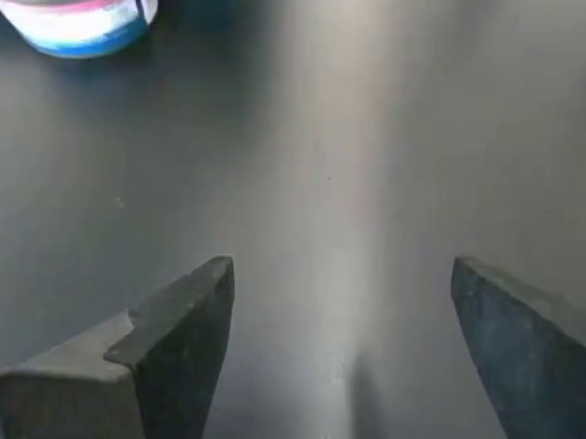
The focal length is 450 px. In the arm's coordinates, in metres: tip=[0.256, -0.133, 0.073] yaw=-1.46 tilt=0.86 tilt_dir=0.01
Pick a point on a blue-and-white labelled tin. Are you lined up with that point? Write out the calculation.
Blue-and-white labelled tin: at (67, 0)
Going straight down, the gripper lands at: (307, 341)
Offset right in the image: about -0.116 m
Offset up in the image: about 0.144 m
Image right, in the arm's axes = (cos(yaw), sin(yaw)) = (cos(-1.46), sin(-1.46)) = (0.111, -0.994)
Image up, in the arm's axes = (-sin(yaw), cos(yaw)) = (0.994, 0.111)
Move = offset right * image right + offset up * image up = -0.116 * (0.111, -0.994) + 0.144 * (0.994, 0.111) = (0.130, 0.131) m
Goal = tip + move = (0.256, -0.133) + (0.130, 0.131) = (0.386, -0.002) m
Distance to move = sqrt(0.130^2 + 0.131^2) = 0.185 m
Lined up (within 0.02 m)? 0.185 >= 0.02, so no
